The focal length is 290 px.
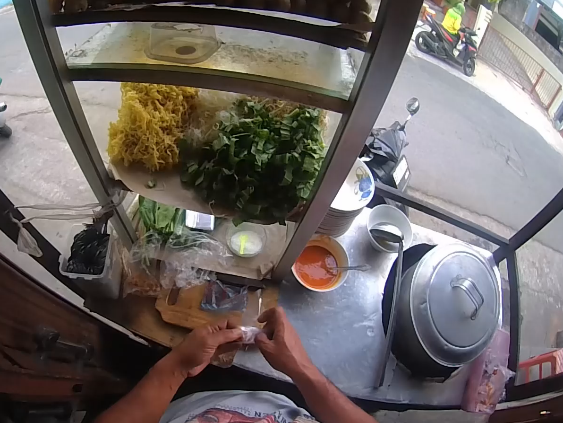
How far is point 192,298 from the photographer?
0.632 metres

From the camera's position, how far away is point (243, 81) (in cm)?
29.2

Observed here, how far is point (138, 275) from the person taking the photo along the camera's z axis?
628mm

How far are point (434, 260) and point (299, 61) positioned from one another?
63.4cm

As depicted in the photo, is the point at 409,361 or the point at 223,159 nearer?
the point at 223,159

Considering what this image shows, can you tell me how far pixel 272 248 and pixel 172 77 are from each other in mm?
510

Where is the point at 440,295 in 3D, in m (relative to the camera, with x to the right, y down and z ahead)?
(0.424, 0.213, 0.656)

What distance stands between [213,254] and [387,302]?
469 mm

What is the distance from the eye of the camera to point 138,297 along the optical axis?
23.97 inches

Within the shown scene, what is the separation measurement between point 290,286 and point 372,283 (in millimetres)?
239

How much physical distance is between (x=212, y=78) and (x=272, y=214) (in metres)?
0.236

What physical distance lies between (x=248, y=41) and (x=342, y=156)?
0.190 meters

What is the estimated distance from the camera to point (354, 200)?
0.692 meters

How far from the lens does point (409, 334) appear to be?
64.1 centimetres

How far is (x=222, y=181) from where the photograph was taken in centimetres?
44.9

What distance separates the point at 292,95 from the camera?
0.298 m

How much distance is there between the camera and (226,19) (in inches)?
8.32

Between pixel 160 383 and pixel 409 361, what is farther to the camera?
pixel 409 361

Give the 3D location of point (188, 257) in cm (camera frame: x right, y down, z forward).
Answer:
(-20.8, 10.6, 63.2)

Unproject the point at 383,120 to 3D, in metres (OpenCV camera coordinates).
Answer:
(1.575, -1.302, 4.014)
